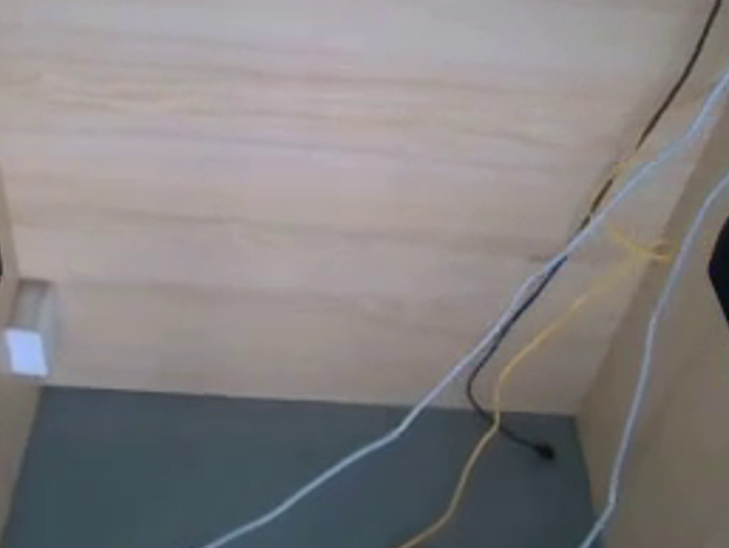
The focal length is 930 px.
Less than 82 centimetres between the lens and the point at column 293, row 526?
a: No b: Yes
a
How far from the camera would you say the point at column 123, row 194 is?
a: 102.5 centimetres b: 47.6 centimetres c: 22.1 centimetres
a
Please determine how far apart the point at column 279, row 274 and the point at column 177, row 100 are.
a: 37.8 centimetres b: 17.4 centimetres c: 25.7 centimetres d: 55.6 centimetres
c
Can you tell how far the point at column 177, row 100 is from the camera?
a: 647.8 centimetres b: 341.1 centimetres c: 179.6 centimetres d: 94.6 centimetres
d
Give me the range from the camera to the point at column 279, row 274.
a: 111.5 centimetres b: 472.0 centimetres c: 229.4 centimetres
a
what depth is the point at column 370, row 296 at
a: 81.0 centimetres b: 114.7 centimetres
b
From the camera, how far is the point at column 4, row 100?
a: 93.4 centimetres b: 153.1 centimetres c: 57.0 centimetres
a
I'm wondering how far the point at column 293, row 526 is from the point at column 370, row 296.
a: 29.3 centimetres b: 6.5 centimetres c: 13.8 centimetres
a
